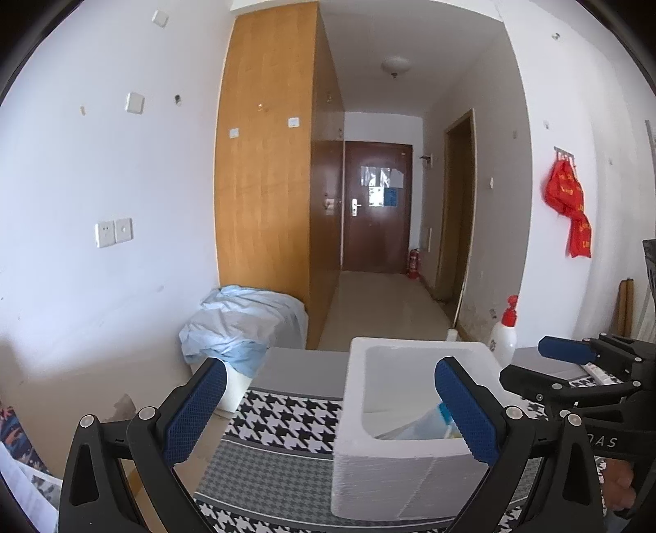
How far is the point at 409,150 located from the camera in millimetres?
3302

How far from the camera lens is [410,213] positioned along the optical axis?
11.830ft

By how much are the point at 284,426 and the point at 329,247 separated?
2.012 metres

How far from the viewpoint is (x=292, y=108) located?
3.724ft

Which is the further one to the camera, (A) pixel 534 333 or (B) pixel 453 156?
(B) pixel 453 156

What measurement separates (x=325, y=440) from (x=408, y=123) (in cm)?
411.4

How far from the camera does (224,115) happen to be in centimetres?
116.6

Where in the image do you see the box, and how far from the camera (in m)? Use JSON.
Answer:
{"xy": [410, 344], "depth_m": 0.293}

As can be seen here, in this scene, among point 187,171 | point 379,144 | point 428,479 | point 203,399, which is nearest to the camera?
point 203,399

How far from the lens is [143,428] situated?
54 millimetres

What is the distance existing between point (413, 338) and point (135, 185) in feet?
7.133

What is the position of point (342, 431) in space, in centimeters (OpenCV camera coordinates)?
(1.0, 11.2, 17.0)

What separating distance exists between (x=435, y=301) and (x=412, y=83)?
260.8 cm

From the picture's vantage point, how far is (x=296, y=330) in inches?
52.08

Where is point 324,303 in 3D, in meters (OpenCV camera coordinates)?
(-0.043, 0.155, 2.189)

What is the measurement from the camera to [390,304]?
2743 millimetres

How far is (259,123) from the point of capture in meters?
1.176
